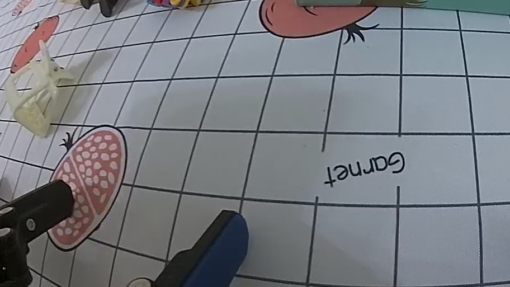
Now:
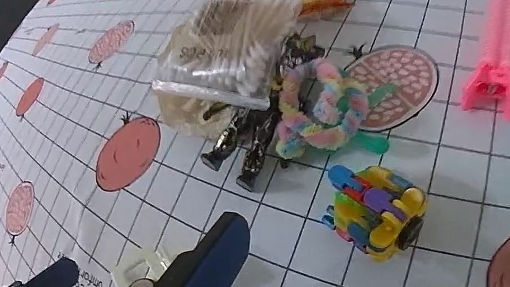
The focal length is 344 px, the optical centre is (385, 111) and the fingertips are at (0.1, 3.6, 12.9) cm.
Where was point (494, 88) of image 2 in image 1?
out of view
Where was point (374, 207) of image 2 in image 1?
out of view
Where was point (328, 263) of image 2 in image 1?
[148, 32]
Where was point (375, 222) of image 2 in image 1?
out of view
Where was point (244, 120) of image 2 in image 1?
out of view
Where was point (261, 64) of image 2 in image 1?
out of view
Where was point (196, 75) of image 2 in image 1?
out of view
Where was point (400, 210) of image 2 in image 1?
out of view
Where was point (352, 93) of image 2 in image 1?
out of view
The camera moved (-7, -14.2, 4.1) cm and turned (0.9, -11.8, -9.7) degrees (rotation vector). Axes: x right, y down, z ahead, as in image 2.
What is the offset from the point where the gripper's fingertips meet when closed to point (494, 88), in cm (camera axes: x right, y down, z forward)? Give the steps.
In image 1: out of view, so can't triangulate
Depth by eye ≈ 19.6 cm
Right of the camera ≈ 6.4 cm
Down from the camera ≈ -1.4 cm
Offset = (right, down, depth) - fingertips = (6.4, -1.4, 19.6) - (0.1, 3.6, 12.9) = (6.3, -5.0, 6.7) cm
If I closed now, would that point be between the fingertips? no
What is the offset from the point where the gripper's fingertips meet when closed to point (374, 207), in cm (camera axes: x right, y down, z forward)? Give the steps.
In image 1: out of view, so can't triangulate
Depth by eye ≈ 13.9 cm
Right of the camera = (x - centre x) · depth / focal length = (374 - 385) · 13.9 / 344 = -0.4 cm
Down from the camera = (y - centre y) · depth / focal length = (207 - 111) · 13.9 / 344 = 3.9 cm
Offset = (right, down, depth) - fingertips = (-0.4, 3.9, 13.9) - (0.1, 3.6, 12.9) = (-0.5, 0.3, 1.0) cm
If I closed now, would that point be between the fingertips? maybe
